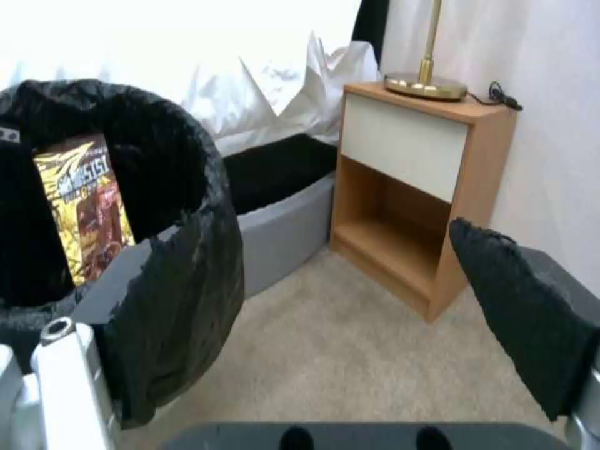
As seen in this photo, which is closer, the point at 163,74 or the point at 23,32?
the point at 23,32

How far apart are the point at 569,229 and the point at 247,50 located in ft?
3.124

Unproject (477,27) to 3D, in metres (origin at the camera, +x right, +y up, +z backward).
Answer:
(0.543, 0.452, -0.941)

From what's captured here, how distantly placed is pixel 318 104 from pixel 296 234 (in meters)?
0.302

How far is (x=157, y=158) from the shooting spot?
392 millimetres

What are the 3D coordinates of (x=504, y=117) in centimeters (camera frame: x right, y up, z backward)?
(54.0, 21.1, -81.0)

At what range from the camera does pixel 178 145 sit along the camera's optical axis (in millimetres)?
366

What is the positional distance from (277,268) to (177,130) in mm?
619

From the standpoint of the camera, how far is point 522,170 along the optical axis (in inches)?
36.25

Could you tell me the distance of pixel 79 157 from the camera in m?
0.364

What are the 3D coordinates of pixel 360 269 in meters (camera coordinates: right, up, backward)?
(0.205, -0.117, -1.047)

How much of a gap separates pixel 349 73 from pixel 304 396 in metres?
0.814

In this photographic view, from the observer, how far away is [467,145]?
2.331 feet

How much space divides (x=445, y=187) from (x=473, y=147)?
92mm

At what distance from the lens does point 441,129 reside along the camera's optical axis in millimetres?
741

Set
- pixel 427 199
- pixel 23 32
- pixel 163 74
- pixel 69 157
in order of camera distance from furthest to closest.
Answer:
1. pixel 427 199
2. pixel 163 74
3. pixel 23 32
4. pixel 69 157

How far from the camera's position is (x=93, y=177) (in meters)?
0.371

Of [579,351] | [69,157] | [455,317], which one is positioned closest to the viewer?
[579,351]

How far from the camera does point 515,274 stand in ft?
0.295

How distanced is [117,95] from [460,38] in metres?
1.009

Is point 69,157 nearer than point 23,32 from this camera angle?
Yes

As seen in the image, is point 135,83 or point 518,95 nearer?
point 135,83

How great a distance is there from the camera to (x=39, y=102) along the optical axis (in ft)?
1.141
